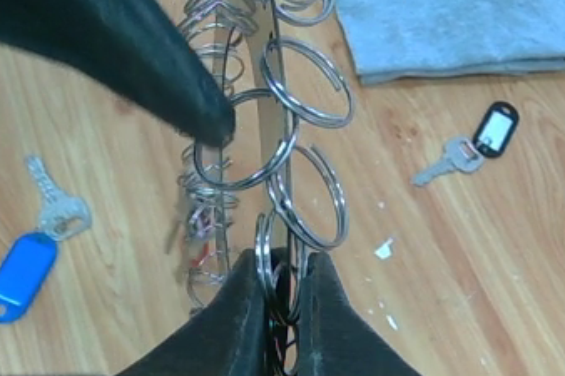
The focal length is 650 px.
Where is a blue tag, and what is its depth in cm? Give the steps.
Location: (19, 278)
Edge pixels: (1, 267), (39, 290)
Apparent size = √((39 − 1)² + (290 − 267)²) = 44 px
Actual size ≈ 2.2 cm
Depth = focal length × actual size / apparent size = 650 × 2.2 / 44 = 32.5 cm
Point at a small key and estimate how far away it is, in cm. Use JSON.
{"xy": [462, 157], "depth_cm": 41.1}
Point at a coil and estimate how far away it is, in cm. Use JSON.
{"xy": [249, 2], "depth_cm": 14.5}
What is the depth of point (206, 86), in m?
0.090
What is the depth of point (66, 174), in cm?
35.4
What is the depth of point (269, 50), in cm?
13.3
